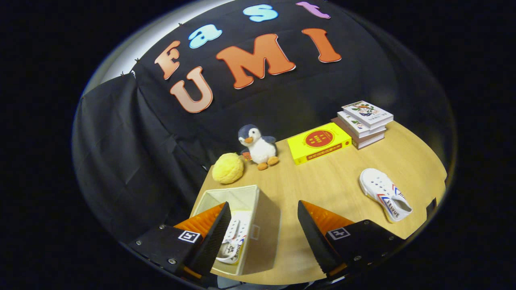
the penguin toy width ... 129 mm
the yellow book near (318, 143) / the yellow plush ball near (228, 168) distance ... 407 mm
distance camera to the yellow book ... 531 mm
